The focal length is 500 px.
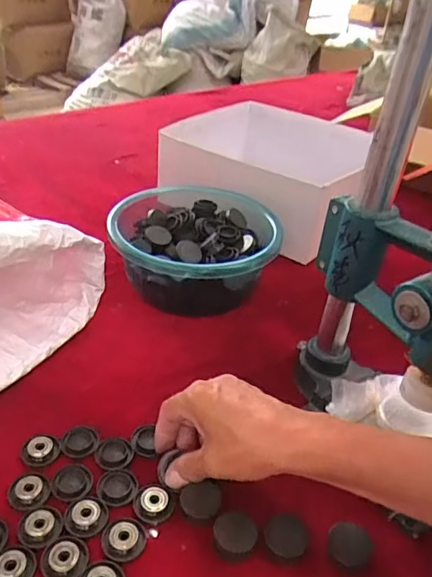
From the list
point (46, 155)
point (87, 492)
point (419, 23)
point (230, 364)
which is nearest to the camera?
point (419, 23)

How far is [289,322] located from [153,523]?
12.19 inches

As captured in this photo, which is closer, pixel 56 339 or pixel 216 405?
pixel 216 405

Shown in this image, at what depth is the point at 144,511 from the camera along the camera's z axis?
1.274ft

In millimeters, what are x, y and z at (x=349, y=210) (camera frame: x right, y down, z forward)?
(110, -64, 418)

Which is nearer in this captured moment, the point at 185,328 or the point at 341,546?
the point at 341,546

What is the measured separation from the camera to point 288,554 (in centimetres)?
36.4

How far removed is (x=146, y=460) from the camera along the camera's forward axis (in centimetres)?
43.2

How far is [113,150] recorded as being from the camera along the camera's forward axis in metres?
1.011

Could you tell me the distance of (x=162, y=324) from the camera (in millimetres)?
590

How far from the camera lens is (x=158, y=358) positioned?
54.4cm

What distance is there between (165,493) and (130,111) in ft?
3.342

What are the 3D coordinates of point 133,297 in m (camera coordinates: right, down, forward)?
(-0.106, 0.012, 0.631)

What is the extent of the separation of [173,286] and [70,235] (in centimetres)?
13.2

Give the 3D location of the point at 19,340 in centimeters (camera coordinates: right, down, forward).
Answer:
(-20.7, 5.5, 51.2)

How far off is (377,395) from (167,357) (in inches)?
8.58

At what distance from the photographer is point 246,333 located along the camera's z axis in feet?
1.929

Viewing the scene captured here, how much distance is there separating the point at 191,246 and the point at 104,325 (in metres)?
0.140

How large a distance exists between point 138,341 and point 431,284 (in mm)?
319

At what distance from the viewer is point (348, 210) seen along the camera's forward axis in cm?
42.0

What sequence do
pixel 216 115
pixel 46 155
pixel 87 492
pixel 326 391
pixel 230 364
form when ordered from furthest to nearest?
1. pixel 46 155
2. pixel 216 115
3. pixel 230 364
4. pixel 326 391
5. pixel 87 492

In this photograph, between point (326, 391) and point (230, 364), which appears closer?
point (326, 391)

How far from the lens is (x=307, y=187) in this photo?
2.176 ft
